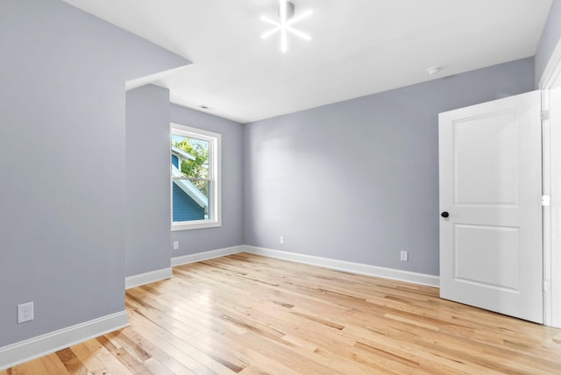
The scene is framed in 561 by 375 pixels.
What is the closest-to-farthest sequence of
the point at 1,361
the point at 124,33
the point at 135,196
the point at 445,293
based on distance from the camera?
1. the point at 1,361
2. the point at 124,33
3. the point at 445,293
4. the point at 135,196

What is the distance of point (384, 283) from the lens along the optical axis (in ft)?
11.8

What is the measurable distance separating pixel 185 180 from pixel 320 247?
2.56m

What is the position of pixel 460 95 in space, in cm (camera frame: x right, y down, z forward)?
(215, -109, 330)

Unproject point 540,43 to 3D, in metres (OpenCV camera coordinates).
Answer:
(2.42, -1.34, 2.58)

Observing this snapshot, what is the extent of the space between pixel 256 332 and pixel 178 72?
2.94 metres

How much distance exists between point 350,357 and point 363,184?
8.41 feet

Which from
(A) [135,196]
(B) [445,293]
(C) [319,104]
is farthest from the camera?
(C) [319,104]

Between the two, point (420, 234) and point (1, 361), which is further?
point (420, 234)

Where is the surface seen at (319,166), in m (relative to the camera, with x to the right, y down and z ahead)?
(0.64, -0.34, 4.57)

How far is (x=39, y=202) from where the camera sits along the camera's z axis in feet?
6.60

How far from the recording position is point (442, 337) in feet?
7.27

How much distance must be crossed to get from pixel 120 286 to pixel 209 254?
251cm

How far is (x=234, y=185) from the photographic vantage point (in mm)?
5520

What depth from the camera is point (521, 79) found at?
2.95 m

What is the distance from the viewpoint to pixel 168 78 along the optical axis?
11.4ft

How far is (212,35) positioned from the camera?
100 inches

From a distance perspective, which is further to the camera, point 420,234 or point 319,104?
point 319,104

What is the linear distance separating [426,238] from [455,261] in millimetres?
557

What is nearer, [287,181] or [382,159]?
[382,159]

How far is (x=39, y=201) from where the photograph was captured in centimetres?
201

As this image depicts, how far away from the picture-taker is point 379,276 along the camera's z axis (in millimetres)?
3865

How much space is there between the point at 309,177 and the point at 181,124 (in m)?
2.29
